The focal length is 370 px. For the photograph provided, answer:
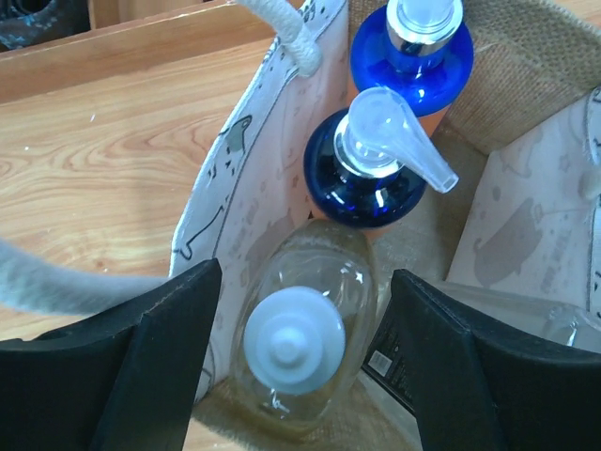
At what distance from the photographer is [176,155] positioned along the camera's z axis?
0.309 meters

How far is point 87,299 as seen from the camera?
0.087 meters

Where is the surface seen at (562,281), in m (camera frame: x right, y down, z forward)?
(0.109, 0.022, 0.154)

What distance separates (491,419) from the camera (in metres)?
0.068

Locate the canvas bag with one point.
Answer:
(249, 188)

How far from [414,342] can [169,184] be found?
0.826 feet

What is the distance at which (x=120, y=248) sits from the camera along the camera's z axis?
30.1 centimetres

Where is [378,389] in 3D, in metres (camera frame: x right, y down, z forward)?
(0.052, 0.115, 0.261)

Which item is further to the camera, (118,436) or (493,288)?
(493,288)

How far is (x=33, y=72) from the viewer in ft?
0.982

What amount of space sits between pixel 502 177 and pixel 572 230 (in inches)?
3.48

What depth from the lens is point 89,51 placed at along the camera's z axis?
288 millimetres

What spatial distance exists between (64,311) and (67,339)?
0.018m

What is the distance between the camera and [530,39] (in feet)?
0.501

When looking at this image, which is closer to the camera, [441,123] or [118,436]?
[118,436]

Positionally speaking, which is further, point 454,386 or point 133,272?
point 133,272

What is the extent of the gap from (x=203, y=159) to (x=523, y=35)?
23.7 centimetres

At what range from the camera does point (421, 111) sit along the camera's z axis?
6.18 inches
